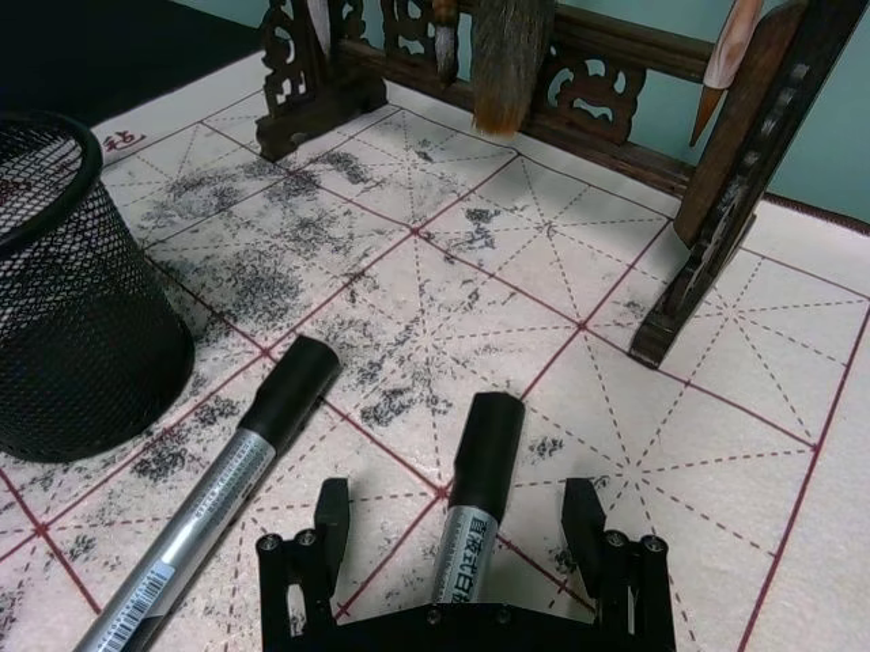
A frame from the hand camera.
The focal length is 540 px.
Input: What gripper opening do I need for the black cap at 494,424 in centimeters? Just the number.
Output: 2.0
